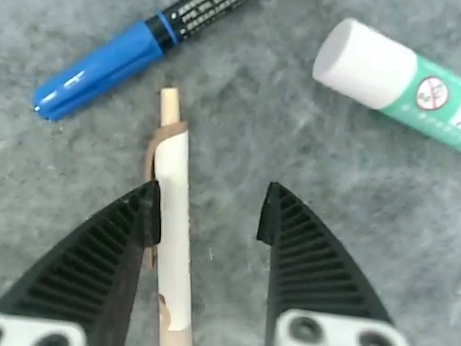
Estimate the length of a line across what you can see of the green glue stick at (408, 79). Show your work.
Real size ≈ 1.9 cm
Opposite edges: (390, 117), (420, 56)
Apparent size = √((420 − 390)² + (117 − 56)²) = 68 px
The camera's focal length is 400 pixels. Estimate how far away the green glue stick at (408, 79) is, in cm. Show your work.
Distance = focal length × real size / apparent size = 400 × 1.9 / 68 = 11.2 cm
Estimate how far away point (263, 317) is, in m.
0.143
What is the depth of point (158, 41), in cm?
11.9
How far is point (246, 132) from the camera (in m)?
0.133
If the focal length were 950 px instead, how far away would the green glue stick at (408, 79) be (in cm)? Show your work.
Distance = focal length × real size / apparent size = 950 × 1.9 / 68 = 26.5 cm
